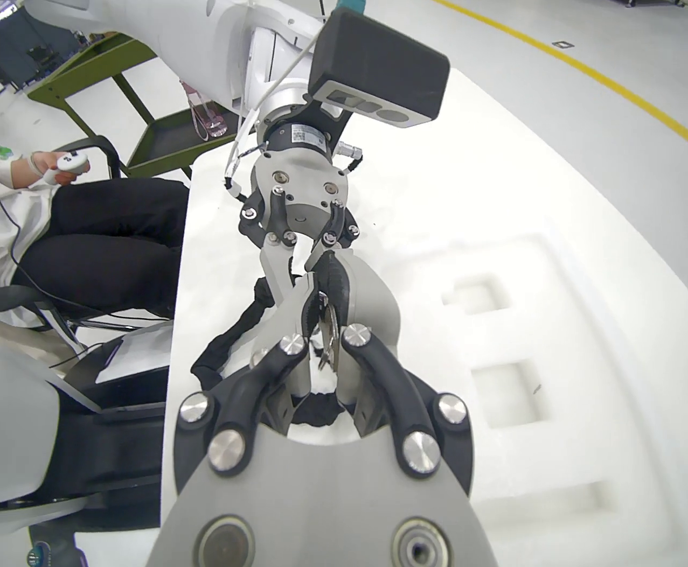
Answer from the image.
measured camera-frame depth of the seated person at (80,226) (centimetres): 57.2
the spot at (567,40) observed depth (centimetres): 147.4
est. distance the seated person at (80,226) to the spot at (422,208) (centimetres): 78.8
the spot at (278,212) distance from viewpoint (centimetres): 17.0
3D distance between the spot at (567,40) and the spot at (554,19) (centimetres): 37.7
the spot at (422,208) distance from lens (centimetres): 35.3
